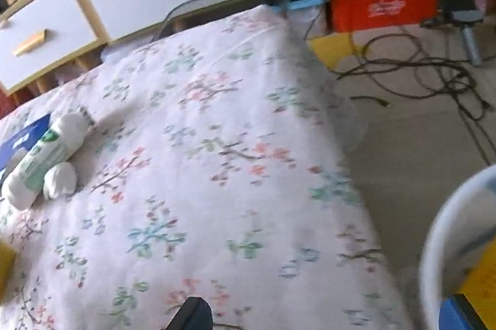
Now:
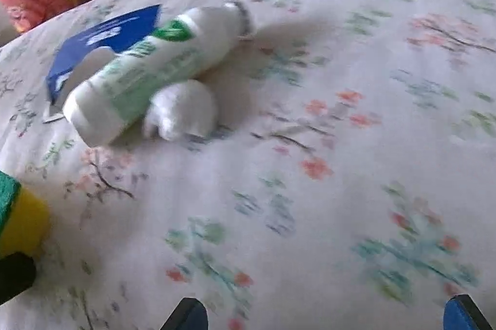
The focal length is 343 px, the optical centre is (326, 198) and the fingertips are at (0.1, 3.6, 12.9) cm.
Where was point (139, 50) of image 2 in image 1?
[34, 150]
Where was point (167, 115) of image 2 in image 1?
[51, 185]
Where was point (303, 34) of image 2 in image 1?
[124, 116]
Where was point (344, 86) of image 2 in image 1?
[137, 145]
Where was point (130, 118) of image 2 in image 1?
[36, 190]
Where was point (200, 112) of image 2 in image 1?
[66, 180]
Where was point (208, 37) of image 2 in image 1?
[67, 135]
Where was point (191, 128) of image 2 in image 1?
[62, 190]
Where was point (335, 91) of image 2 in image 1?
[133, 150]
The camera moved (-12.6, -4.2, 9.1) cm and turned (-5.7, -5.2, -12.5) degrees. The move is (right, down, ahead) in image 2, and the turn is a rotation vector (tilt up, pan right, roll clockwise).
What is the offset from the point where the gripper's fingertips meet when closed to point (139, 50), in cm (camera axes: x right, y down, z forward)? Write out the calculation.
Same point in image 1: (34, 150)
Lens distortion: too large to triangulate
Depth: about 14.2 cm
Right of the camera: about -9.4 cm
Down from the camera: about -7.5 cm
From the fingertips = (right, down, depth) - fingertips = (-9.4, -7.5, 14.2) - (0.1, 3.6, 12.9) = (-9.5, -11.1, 1.3) cm
Between the fingers? no
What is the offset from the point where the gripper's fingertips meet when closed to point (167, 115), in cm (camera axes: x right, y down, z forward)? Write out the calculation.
Same point in image 1: (51, 185)
Lens distortion: too large to triangulate
Depth: about 14.1 cm
Right of the camera: about -7.3 cm
Down from the camera: about -3.8 cm
From the fingertips = (right, down, depth) - fingertips = (-7.3, -3.8, 14.1) - (0.1, 3.6, 12.9) = (-7.4, -7.4, 1.2) cm
Between the fingers? no
